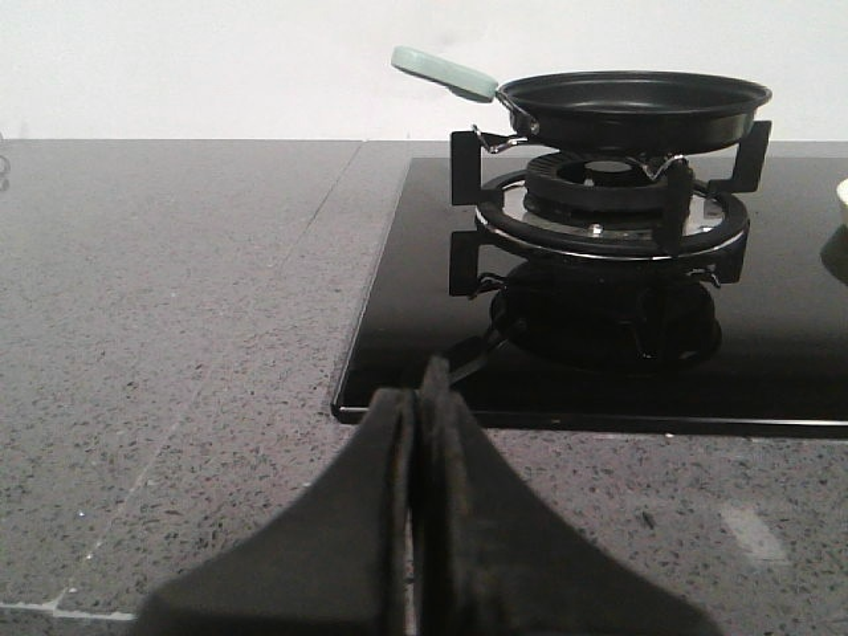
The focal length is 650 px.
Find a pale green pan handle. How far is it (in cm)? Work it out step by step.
Location: (472, 85)
Edge pixels: (393, 56), (495, 92)
Span in pixels = sqrt((495 - 393)^2 + (92 - 56)^2) = 108 px
Real span: about 6.2 cm
Depth = focal length * real span / span in pixels = 650 * 6.2 / 108 = 37.3 cm
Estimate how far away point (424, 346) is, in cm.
30.3
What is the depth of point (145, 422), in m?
0.256
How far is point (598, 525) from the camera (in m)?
0.205
